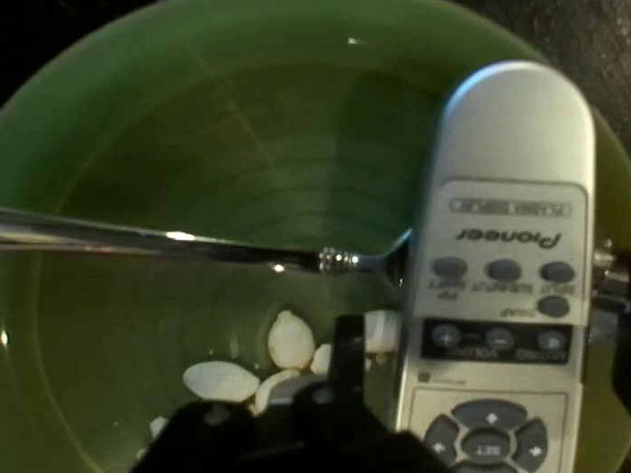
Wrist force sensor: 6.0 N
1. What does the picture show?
A green bowl or plate holds a silver Pioneer remote, a shiny metal utensil and some small white pieces, with dark gripper parts at the bottom edge.
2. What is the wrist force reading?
6.0 N
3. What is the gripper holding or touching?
Possibly a white piece; it's unclear.
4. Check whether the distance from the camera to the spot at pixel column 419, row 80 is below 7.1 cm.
No
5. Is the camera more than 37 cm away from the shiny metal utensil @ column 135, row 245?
No
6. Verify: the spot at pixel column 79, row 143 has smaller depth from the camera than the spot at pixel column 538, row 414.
No
